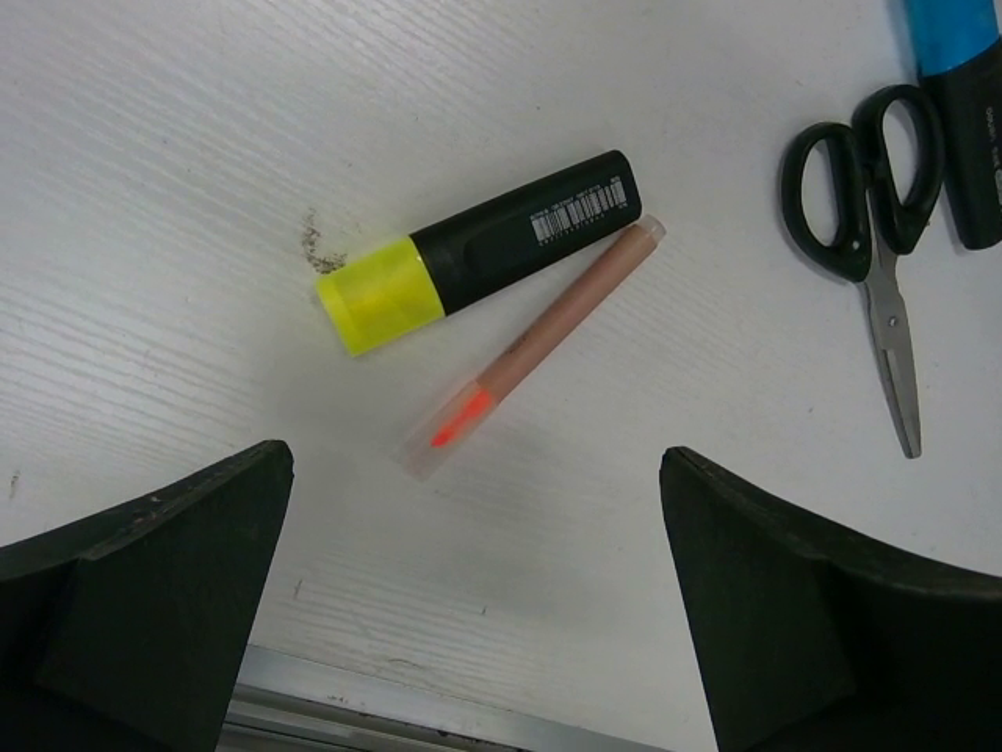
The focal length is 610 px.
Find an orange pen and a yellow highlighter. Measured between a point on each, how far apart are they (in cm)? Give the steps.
Orange pen: pixel (533, 345), depth ≈ 20.6 cm
Yellow highlighter: pixel (470, 251), depth ≈ 18.3 cm
Offset in the image plane ≈ 3.3 cm
Depth offset = 20.6 − 18.3 = 2.3 cm
Total distance = √(offset in the image plane² + depth offset²) = √(3.3² + 2.3²) = 4.0 cm
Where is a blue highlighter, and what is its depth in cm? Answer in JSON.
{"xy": [955, 110], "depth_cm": 21.2}
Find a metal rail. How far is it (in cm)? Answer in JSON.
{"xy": [392, 713], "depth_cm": 24.9}
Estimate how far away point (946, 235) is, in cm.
24.1
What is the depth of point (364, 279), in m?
0.180
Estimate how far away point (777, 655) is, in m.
0.088
